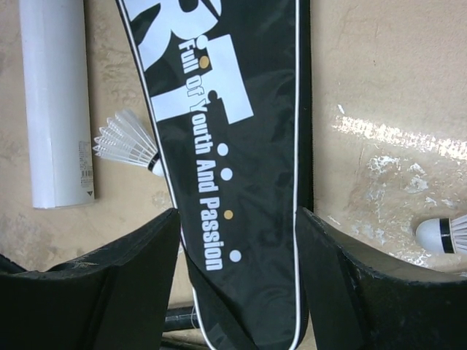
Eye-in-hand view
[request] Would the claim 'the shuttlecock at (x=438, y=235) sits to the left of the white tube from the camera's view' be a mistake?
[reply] yes
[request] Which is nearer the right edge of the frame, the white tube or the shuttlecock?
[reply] the shuttlecock
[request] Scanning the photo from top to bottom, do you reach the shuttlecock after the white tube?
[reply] yes
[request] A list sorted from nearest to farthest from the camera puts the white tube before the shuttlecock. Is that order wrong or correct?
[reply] wrong
